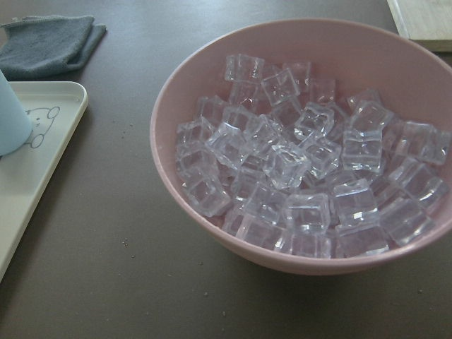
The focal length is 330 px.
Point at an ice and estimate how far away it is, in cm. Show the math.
Pixel: (280, 87)
Edge pixels: (266, 94), (294, 80)
Span in pixels = √((294 - 266)² + (94 - 80)²) = 31 px
True span ≈ 2.4 cm
Depth = focal length · true span / span in pixels = 330 · 2.4 / 31 = 25.5 cm
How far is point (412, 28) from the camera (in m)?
0.37
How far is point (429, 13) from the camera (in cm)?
38.7
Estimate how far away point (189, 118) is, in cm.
24.3
